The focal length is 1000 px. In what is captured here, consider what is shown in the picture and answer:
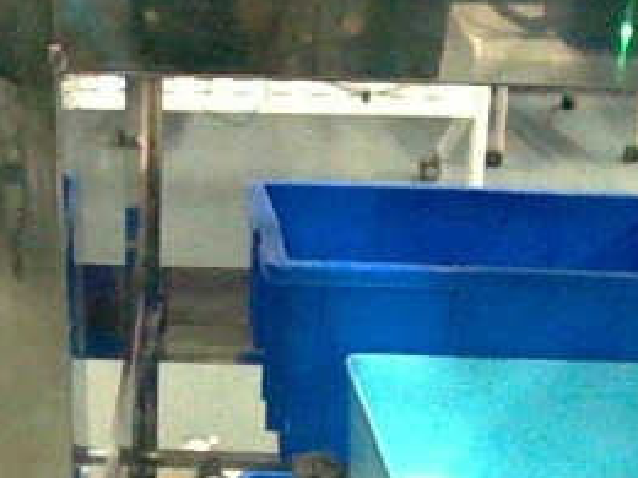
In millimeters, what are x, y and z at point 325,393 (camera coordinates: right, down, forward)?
(3, 123, 805)

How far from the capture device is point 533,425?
0.800m

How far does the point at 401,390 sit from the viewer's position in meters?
0.783

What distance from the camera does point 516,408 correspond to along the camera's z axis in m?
0.796

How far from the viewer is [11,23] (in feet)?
0.744

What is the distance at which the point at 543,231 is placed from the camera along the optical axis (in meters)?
1.116

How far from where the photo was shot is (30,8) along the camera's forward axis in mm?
226

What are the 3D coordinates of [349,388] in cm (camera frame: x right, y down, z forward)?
(2.2, 11.8, 80.2)

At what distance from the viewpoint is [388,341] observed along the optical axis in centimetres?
79.8

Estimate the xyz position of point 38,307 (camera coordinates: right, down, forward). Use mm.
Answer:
(-75, 18, 260)

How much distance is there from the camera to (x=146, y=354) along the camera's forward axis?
93.5 cm

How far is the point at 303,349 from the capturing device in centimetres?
79.3
